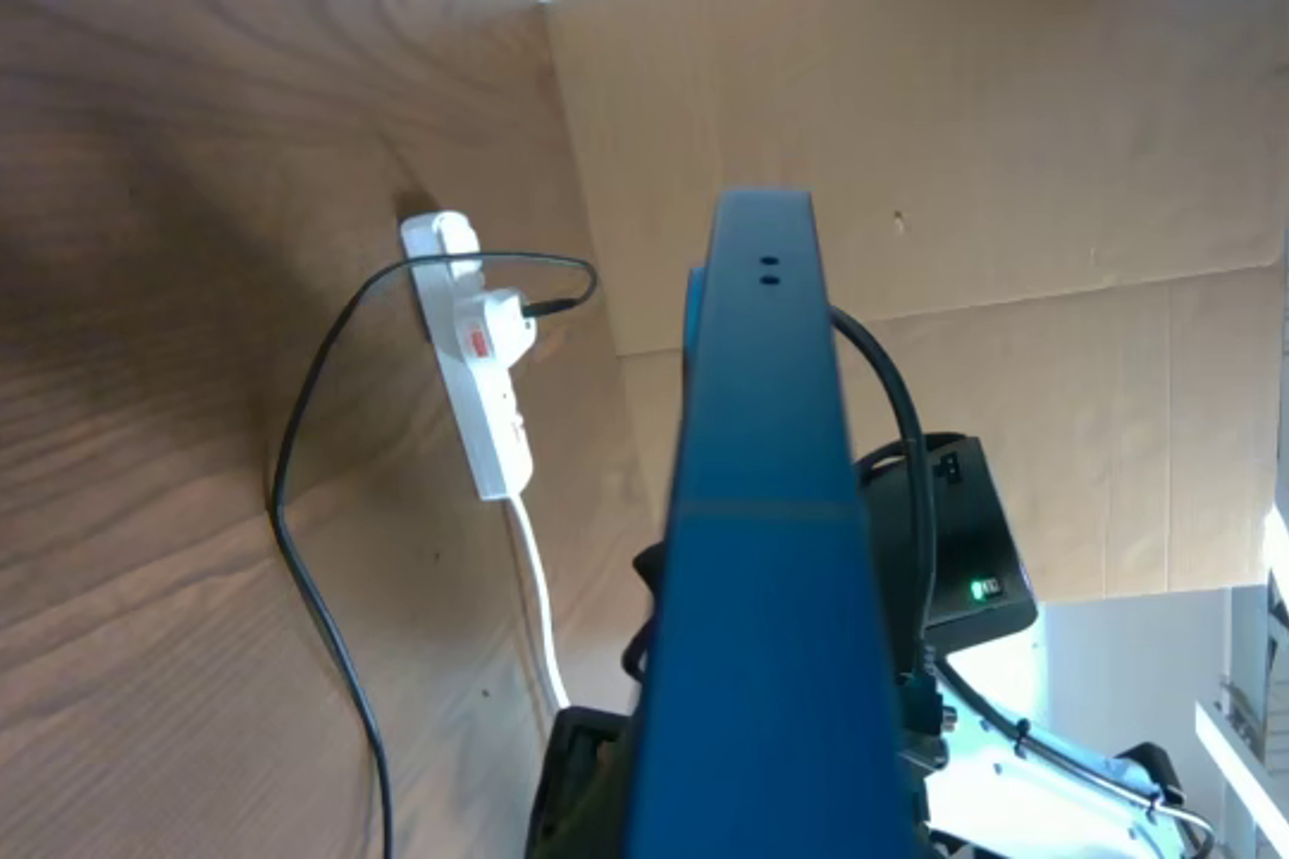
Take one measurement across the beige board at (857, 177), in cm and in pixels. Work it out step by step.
Physical size ≈ 78.1 cm
Edge pixels: (583, 177), (1287, 177)
Size in pixels = 1287 − 583 = 704 px
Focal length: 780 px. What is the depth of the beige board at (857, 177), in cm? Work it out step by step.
Distance = focal length × physical size ÷ size in pixels = 780 × 78.1 ÷ 704 = 86.5 cm
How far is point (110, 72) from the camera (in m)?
0.311
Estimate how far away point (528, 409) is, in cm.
68.8
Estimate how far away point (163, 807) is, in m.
0.291
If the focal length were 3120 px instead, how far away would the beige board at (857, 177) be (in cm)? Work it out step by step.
Distance = focal length × physical size ÷ size in pixels = 3120 × 78.1 ÷ 704 = 346.1 cm
